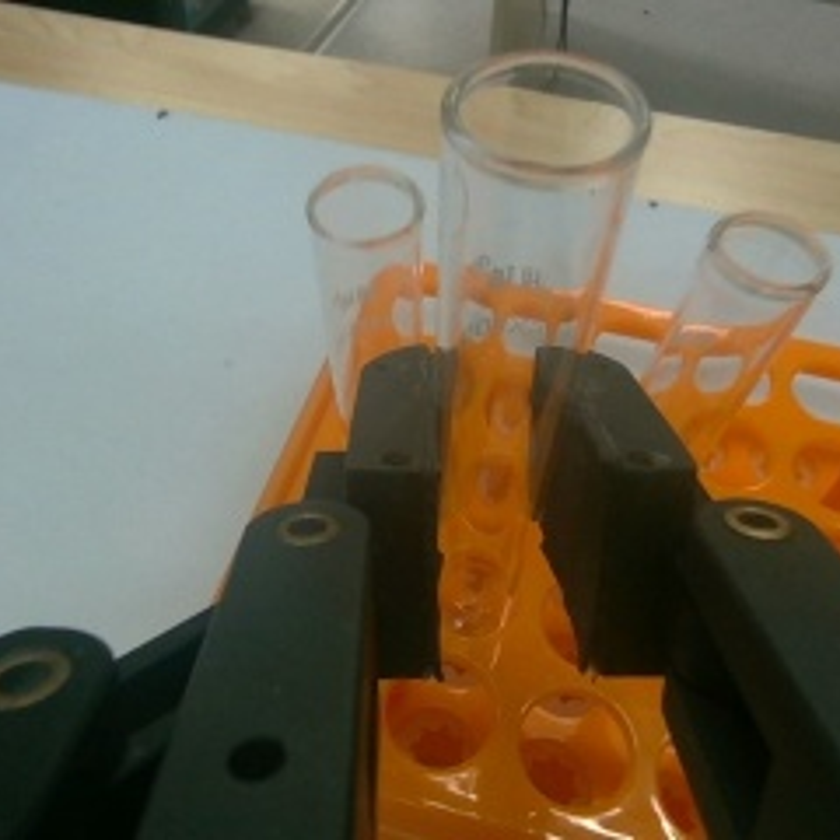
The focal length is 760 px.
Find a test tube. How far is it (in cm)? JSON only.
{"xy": [761, 274], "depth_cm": 9.4}
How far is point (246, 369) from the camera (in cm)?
23.0
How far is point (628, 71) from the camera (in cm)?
168.9
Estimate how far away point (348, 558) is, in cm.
7.1
